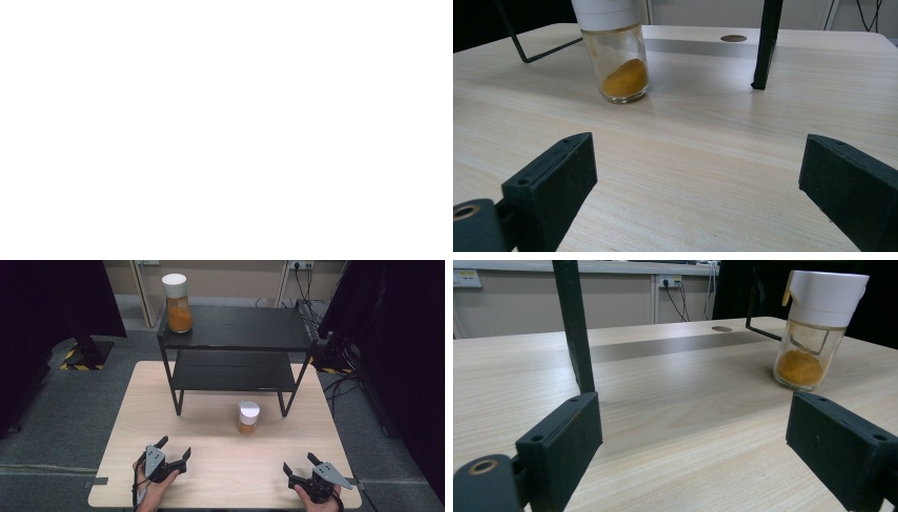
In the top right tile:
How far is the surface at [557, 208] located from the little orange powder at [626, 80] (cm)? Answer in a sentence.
The 3D distance between the surface at [557, 208] and the little orange powder at [626, 80] comes to 21.8 centimeters.
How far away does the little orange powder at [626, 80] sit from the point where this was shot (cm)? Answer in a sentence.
In camera coordinates, the little orange powder at [626, 80] has a depth of 26.9 centimeters.
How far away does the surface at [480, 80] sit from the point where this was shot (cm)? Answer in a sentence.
From the viewpoint of this photo, the surface at [480, 80] is 37.1 centimeters away.
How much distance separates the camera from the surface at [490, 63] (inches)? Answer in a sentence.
The depth of the surface at [490, 63] is 17.2 inches.
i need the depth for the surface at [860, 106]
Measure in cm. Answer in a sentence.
The surface at [860, 106] sits 25.3 centimeters from the camera.
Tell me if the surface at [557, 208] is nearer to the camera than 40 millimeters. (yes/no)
No
